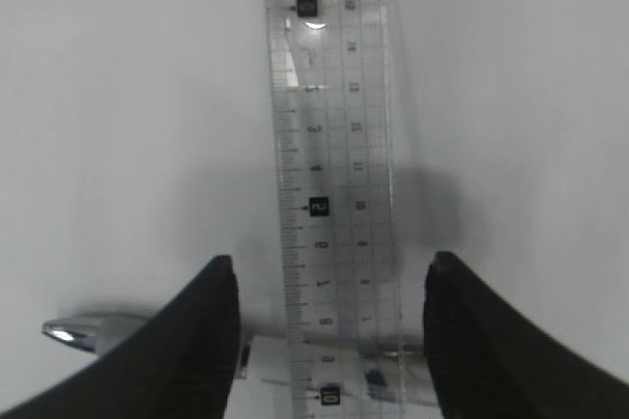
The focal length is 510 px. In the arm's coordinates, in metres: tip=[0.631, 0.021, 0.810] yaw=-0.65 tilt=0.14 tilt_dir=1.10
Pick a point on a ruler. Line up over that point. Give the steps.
Ruler: pixel (325, 30)
Spot straight below the gripper: (329, 249)
Offset right in the image ~ -0.001 m
Offset up in the image ~ 0.054 m
Image right, in the arm's axes = (cos(yaw), sin(yaw)) = (cos(-0.65), sin(-0.65)) = (0.796, -0.605)
Image up, in the arm's axes = (-sin(yaw), cos(yaw)) = (0.605, 0.796)
Move = offset right * image right + offset up * image up = -0.001 * (0.796, -0.605) + 0.054 * (0.605, 0.796) = (0.032, 0.044) m
New position = tip + move = (0.631, 0.021) + (0.032, 0.044) = (0.663, 0.065) m
Distance to move = sqrt(0.032**2 + 0.044**2) = 0.054 m
Already lined up (within 0.02 m)? 0.054 >= 0.02, so no
